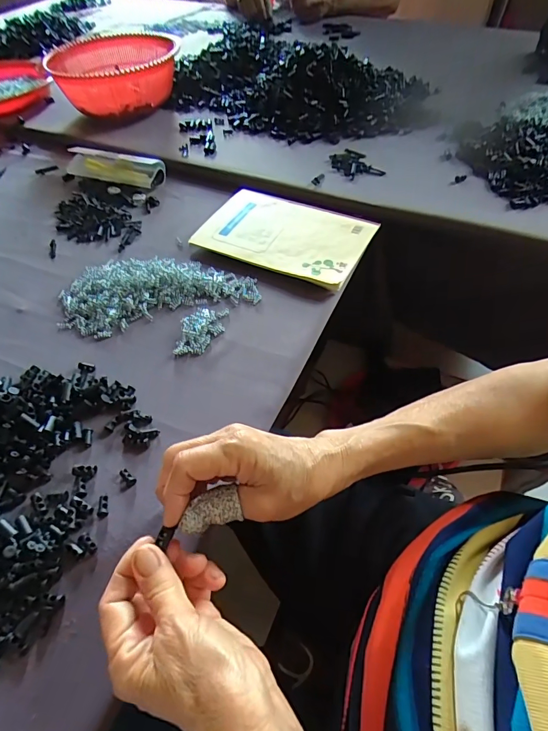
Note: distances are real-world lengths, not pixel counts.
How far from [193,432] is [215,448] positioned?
11.8 centimetres

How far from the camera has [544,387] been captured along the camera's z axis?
31.8 centimetres

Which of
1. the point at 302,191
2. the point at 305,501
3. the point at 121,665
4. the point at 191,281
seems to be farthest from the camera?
the point at 302,191

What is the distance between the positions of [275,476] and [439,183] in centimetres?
50.5

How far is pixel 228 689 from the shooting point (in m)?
0.20

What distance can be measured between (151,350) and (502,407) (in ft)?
1.07

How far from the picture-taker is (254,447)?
0.841 feet

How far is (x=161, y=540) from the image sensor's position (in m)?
0.26

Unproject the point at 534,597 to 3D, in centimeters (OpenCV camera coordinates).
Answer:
(13.2, 11.8, 20.6)

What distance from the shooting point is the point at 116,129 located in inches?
28.61

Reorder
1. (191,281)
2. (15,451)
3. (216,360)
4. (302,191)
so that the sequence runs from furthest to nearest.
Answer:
(302,191)
(191,281)
(216,360)
(15,451)

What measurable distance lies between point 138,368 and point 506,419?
331mm

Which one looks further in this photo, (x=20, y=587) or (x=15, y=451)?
(x=15, y=451)

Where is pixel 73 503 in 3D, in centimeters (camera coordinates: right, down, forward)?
(-15.8, 10.9, 32.0)

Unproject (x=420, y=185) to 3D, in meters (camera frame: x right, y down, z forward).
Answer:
(0.199, -0.244, 0.550)

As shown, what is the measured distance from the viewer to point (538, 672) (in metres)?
0.18

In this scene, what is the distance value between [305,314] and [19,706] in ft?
1.26

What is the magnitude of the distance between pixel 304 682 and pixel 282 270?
0.43 metres

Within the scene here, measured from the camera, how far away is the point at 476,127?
0.66 meters

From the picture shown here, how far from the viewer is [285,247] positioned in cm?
50.1

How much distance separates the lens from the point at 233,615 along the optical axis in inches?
16.70
